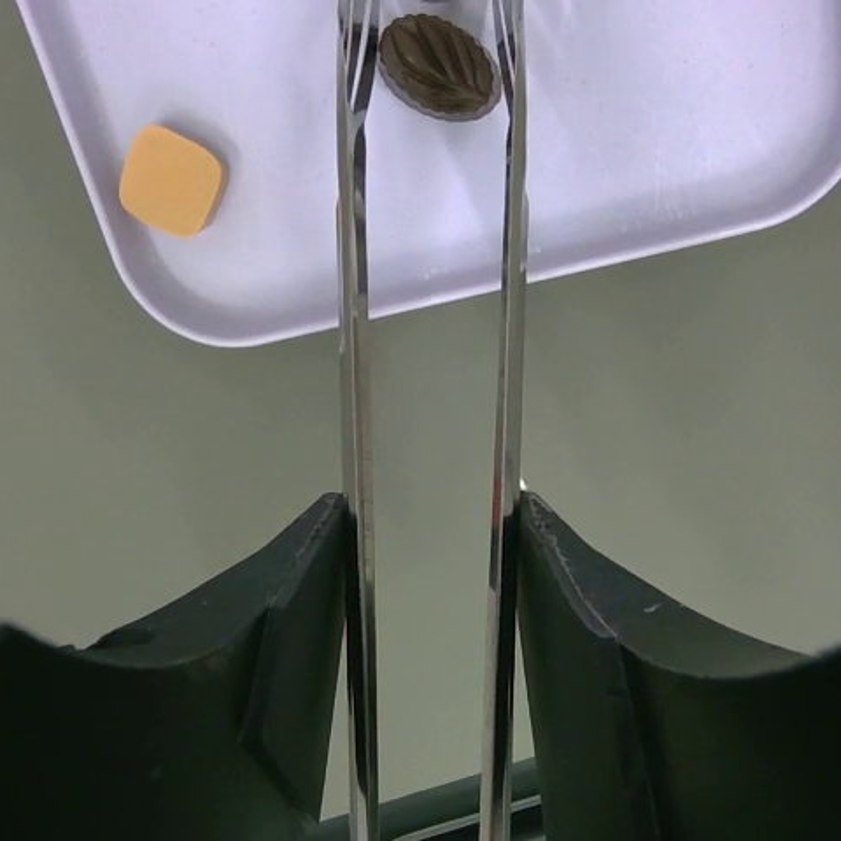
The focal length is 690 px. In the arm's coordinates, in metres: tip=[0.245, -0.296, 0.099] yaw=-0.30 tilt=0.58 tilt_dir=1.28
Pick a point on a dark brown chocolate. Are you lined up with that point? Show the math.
Dark brown chocolate: at (438, 69)
Where the gripper would land: (435, 407)
Offset right in the image ≈ 0.002 m
Offset up in the image ≈ 0.099 m
Image right, in the arm's axes = (cos(yaw), sin(yaw)) = (cos(-0.30), sin(-0.30)) = (0.955, -0.296)
Image up, in the arm's axes = (-sin(yaw), cos(yaw)) = (0.296, 0.955)
Move = offset right × image right + offset up × image up = 0.002 × (0.955, -0.296) + 0.099 × (0.296, 0.955) = (0.031, 0.094) m
New position = tip + move = (0.245, -0.296) + (0.031, 0.094) = (0.276, -0.202) m
Length of the move = √(0.031² + 0.094²) = 0.099 m
Lined up (within 0.02 m)? 0.099 ≥ 0.02, so no
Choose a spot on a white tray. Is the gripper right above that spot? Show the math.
White tray: at (694, 121)
Where the gripper would land: (435, 407)
Offset right in the image ≈ 0.076 m
Offset up in the image ≈ 0.087 m
Image right, in the arm's axes = (cos(yaw), sin(yaw)) = (cos(-0.30), sin(-0.30)) = (0.955, -0.296)
Image up, in the arm's axes = (-sin(yaw), cos(yaw)) = (0.296, 0.955)
Move = offset right × image right + offset up × image up = 0.076 × (0.955, -0.296) + 0.087 × (0.296, 0.955) = (0.098, 0.061) m
New position = tip + move = (0.245, -0.296) + (0.098, 0.061) = (0.343, -0.235) m
Length of the move = √(0.098² + 0.061²) = 0.115 m
Lined up (within 0.02 m)? 0.115 ≥ 0.02, so no
